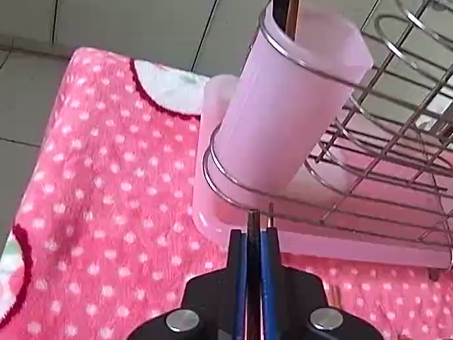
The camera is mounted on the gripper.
1. Relative to the pink polka-dot cloth seen at (99, 220), tell me if the pink cup seen at (292, 101) is right or left in the image.
right
2. Is the width of the pink cup seen at (292, 101) too great for fingers that open to 26 mm? (Y/N)
Y
3. For reaching the pink cup seen at (292, 101), does the pink polka-dot cloth seen at (99, 220) go up or down in the picture?
up
